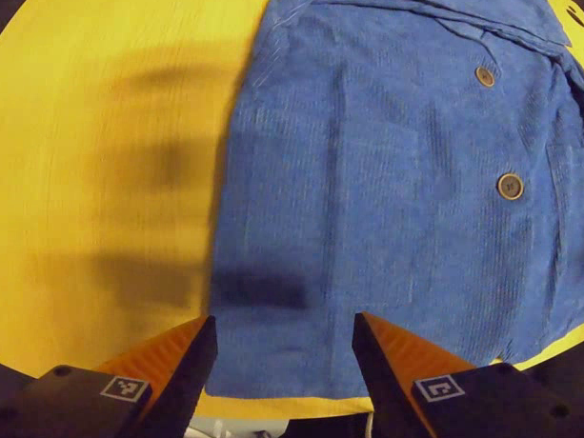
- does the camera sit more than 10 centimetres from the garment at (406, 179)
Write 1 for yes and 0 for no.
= 1
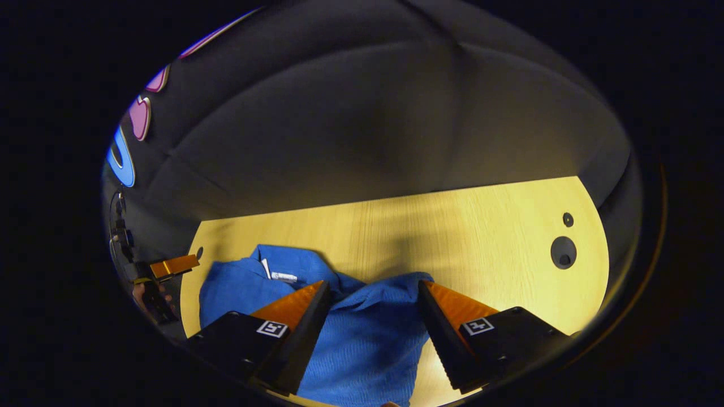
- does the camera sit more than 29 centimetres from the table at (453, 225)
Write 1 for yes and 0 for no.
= 0
